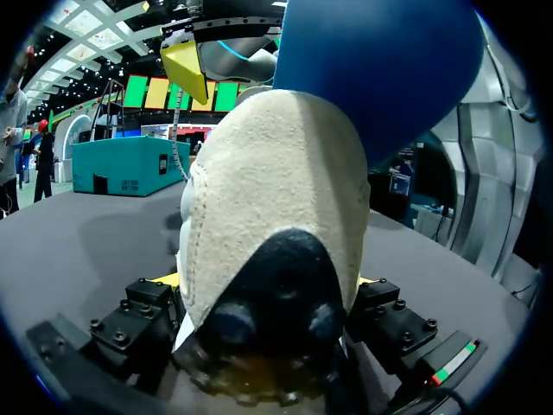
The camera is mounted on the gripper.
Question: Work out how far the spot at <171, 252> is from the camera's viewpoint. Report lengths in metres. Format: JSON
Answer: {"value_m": 0.169}

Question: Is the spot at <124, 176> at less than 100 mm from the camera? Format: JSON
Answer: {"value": false}

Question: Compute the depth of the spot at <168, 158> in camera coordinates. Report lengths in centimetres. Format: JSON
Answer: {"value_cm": 46.4}

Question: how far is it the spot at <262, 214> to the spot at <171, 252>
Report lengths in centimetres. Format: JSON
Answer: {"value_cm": 16.1}

